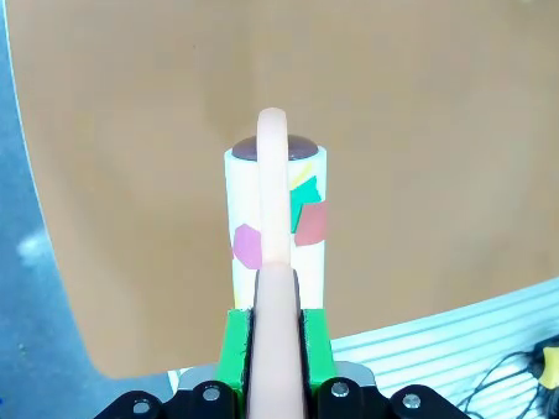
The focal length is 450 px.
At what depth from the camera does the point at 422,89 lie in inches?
17.85

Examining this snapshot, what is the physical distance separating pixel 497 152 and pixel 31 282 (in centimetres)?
130.3

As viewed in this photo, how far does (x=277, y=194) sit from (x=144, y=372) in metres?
0.417

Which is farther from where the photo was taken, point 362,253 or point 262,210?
point 362,253

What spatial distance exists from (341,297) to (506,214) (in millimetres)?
230

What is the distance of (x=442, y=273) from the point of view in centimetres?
51.1

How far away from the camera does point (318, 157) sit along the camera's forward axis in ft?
0.576

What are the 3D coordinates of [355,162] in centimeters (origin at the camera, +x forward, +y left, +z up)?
(46.2, -7.9, 4.9)

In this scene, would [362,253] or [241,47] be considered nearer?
[241,47]

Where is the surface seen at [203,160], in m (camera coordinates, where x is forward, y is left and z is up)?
(0.437, 0.075, 0.049)

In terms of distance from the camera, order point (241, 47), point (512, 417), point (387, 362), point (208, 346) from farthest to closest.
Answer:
point (512, 417) → point (387, 362) → point (208, 346) → point (241, 47)

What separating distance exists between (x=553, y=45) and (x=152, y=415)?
583 mm

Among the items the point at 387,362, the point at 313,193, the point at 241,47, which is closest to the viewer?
the point at 313,193

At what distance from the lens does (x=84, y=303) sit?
1.479ft

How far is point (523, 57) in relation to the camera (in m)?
0.461

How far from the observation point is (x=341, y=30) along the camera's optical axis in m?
0.427

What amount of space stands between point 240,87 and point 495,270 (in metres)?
0.382

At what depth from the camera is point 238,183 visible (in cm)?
17.1

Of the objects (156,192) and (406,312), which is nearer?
(156,192)

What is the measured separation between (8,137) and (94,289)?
938mm

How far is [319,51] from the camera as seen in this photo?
1.406ft

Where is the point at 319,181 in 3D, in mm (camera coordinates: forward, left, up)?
(180, -16, 11)

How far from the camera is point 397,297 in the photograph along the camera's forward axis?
1.670ft
